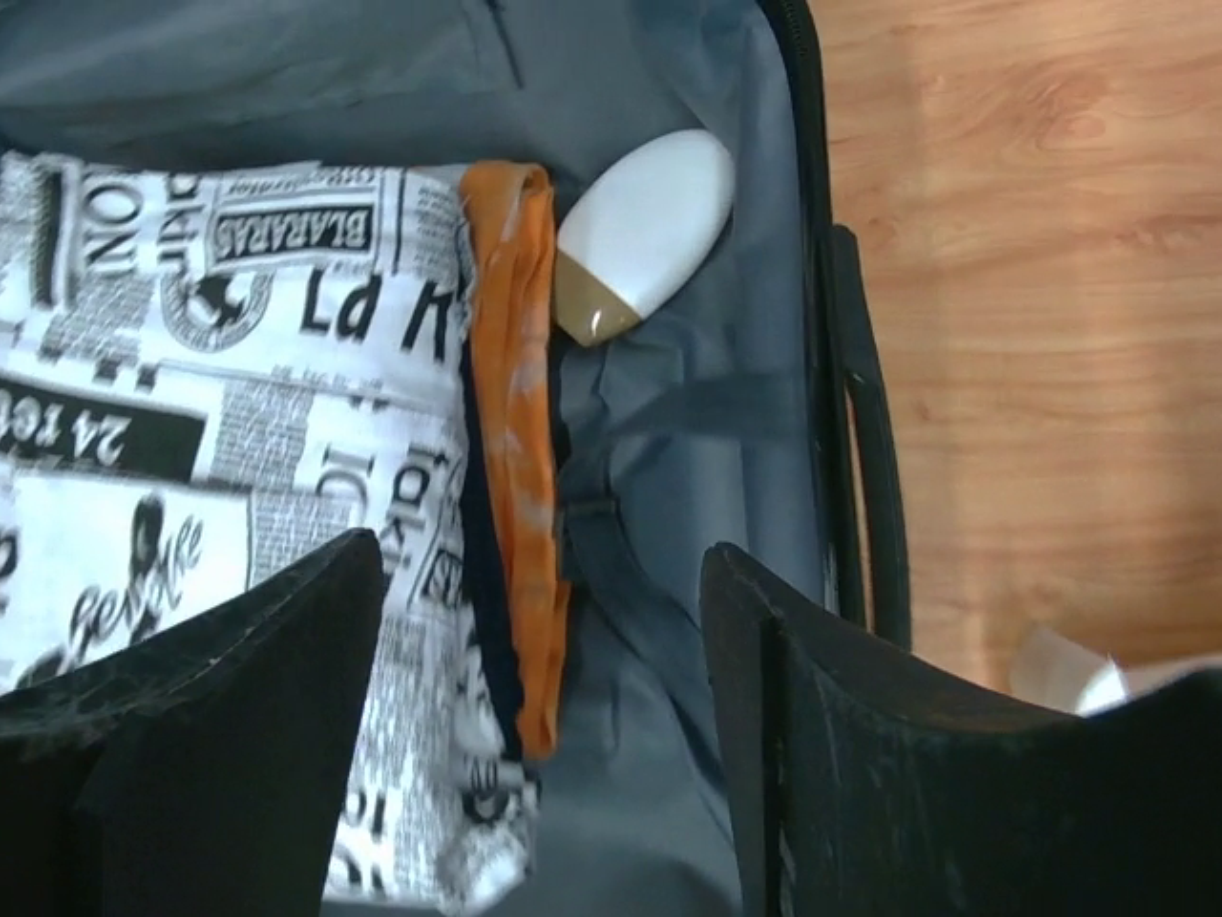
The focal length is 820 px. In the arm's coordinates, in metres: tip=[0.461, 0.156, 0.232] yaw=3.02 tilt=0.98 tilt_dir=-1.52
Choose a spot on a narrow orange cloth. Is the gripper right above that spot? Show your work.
Narrow orange cloth: at (520, 461)
Going straight down, the gripper lands at: (672, 538)
Gap right in the picture ~ -0.056 m
Gap up in the picture ~ 0.029 m
Picture right, in the arm's axes = (cos(yaw), sin(yaw)) = (cos(3.02), sin(3.02)) = (-0.993, 0.121)
Picture up, in the arm's axes = (-sin(yaw), cos(yaw)) = (-0.121, -0.993)
Move = gap right * picture right + gap up * picture up = -0.056 * (-0.993, 0.121) + 0.029 * (-0.121, -0.993) = (0.052, -0.036) m
Target = tip + move = (0.461, 0.156) + (0.052, -0.036) = (0.513, 0.120) m
Length of the move = sqrt(0.052**2 + (-0.036)**2) = 0.063 m
Lined up (within 0.02 m)? 0.063 >= 0.02, so no
